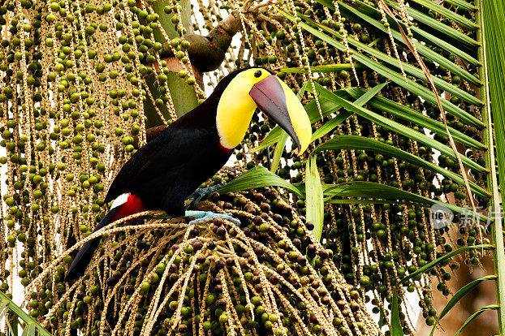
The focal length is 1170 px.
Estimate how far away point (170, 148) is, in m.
1.72
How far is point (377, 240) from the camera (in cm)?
179.2
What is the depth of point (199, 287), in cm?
154.1
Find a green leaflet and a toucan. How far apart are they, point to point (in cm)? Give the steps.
Green leaflet: at (313, 196), depth ≈ 165.1 cm
Toucan: at (198, 150), depth ≈ 174.6 cm
Difference in the image plane ≈ 18.4 cm
Depth difference = 174.6 - 165.1 = 9.5 cm
Straight-line distance = √(difference in the image plane² + depth difference²) = √(18.4² + 9.5²) = 20.7 cm
